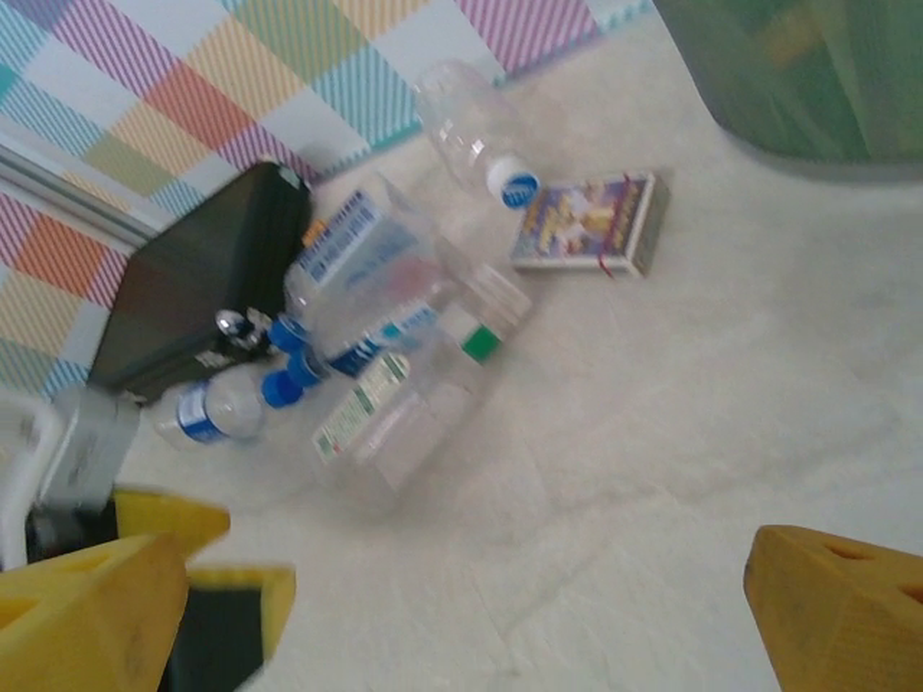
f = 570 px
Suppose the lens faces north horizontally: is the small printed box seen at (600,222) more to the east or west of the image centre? East.
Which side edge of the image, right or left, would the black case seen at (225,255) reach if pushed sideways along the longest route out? Right.
